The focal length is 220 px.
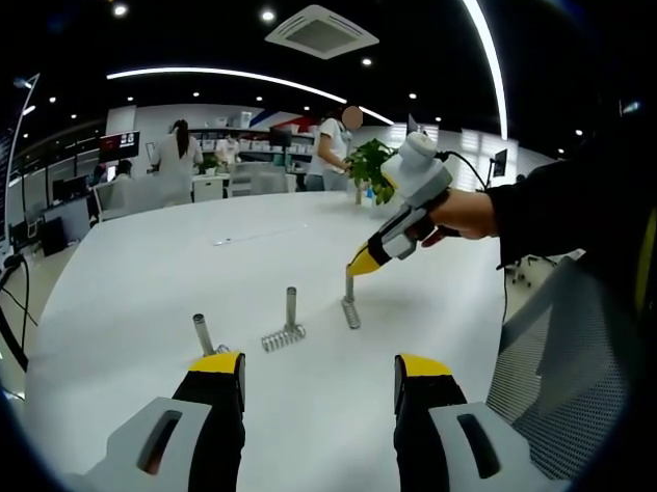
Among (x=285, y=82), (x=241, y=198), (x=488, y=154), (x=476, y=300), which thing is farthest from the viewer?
(x=488, y=154)

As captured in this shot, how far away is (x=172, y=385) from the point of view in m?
0.142

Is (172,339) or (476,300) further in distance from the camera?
(476,300)

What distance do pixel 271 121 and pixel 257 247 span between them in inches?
243.27

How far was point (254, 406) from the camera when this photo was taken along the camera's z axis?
0.491ft

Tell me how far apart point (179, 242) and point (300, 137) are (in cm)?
607.3

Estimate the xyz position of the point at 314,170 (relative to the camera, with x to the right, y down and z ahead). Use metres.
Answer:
(-0.109, -0.594, 1.662)

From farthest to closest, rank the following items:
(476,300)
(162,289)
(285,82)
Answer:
1. (285,82)
2. (476,300)
3. (162,289)

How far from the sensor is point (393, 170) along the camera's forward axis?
0.237 metres

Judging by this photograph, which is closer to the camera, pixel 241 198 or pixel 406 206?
pixel 406 206

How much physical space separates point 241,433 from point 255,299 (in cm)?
25.7

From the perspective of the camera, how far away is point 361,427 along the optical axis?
0.463 ft

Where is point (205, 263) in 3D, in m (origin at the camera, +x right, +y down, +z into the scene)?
(-0.244, 0.032, 0.387)

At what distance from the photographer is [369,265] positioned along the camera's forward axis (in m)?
0.276

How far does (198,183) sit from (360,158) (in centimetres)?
243.6

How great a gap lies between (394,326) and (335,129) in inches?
61.65

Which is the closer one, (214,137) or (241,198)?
(241,198)

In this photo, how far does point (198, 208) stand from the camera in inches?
32.92

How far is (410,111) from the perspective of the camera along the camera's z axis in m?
4.608

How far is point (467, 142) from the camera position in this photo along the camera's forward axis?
4288 millimetres

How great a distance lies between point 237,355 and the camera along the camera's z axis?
90mm

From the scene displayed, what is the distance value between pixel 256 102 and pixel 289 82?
6.212ft

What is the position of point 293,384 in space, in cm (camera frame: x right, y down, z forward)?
(-3.3, 13.4, 18.1)
